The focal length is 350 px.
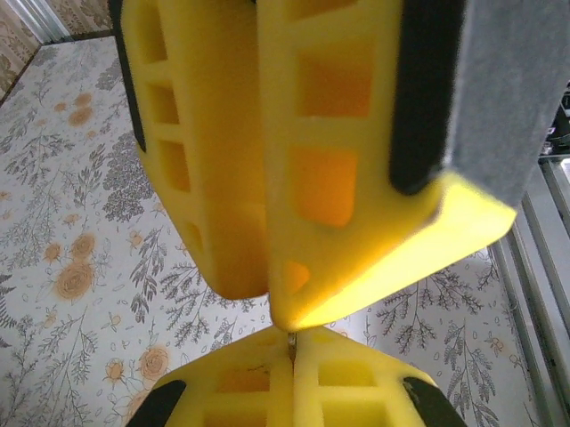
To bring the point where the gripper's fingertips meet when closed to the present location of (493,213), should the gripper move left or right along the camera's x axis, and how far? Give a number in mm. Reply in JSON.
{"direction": "right", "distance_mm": 27}

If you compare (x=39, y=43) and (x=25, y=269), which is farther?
(x=39, y=43)

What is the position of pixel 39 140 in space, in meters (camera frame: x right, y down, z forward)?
(-0.376, -0.112, 0.520)

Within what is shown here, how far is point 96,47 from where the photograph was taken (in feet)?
2.075

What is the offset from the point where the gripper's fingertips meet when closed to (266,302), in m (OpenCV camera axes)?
(-0.022, 0.051, 0.238)

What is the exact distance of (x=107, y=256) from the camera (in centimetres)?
38.9

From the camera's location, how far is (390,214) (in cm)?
3.8

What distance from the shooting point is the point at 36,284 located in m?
0.386

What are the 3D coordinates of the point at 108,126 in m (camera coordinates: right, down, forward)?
(-0.265, -0.129, 0.507)

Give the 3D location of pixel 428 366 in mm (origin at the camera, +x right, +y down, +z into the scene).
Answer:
(114, 124, 280)

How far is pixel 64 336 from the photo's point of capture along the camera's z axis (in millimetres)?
347

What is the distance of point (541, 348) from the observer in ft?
0.897

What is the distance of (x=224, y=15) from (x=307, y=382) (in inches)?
2.55

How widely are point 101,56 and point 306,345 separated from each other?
706 mm

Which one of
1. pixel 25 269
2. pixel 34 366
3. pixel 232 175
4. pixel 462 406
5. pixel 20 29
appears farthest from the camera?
pixel 20 29

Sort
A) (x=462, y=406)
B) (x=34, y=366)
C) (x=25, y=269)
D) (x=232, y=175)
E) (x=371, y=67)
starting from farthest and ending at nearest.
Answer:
(x=25, y=269), (x=34, y=366), (x=462, y=406), (x=232, y=175), (x=371, y=67)

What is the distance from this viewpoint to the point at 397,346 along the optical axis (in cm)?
29.1

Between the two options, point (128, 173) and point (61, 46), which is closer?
point (128, 173)

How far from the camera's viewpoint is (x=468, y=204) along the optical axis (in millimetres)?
40

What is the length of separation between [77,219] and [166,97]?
43.0 cm

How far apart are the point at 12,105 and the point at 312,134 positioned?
2.405 feet

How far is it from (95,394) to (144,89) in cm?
34.4

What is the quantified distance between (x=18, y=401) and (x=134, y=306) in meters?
0.128

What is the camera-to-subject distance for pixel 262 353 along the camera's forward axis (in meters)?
0.074

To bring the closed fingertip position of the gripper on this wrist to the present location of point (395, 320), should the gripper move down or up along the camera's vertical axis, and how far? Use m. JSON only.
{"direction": "down", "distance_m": 0.059}

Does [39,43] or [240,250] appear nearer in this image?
[240,250]

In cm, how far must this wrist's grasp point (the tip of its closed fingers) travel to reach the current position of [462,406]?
24.1
